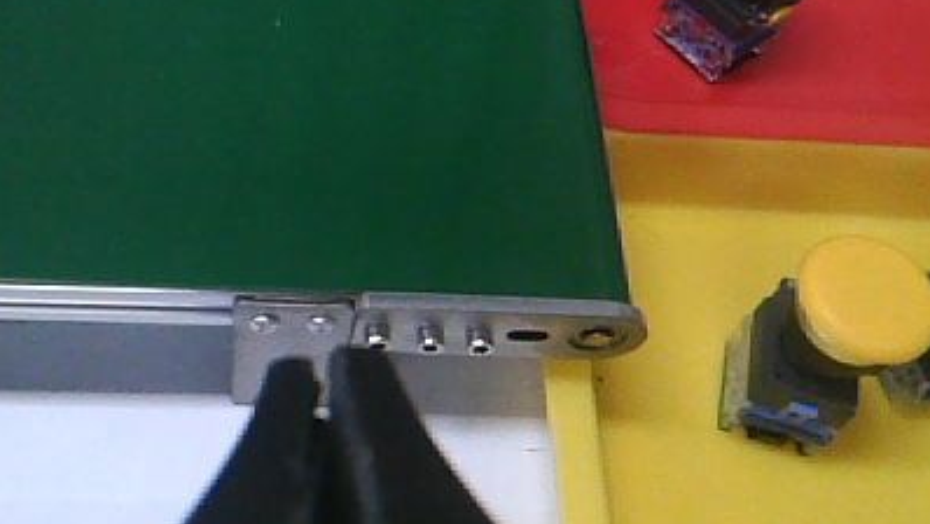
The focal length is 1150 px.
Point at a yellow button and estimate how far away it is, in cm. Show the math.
Position in the image: (870, 307)
Edges: (868, 239), (868, 366)
Size in pixels = 366 - 239 = 127 px
Physical size ≈ 3.6 cm
Distance from the camera = focal length × physical size / size in pixels = 1150 × 3.6 / 127 = 32.6 cm
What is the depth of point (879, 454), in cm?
36.5
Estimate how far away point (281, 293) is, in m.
0.31
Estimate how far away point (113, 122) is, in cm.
33.7
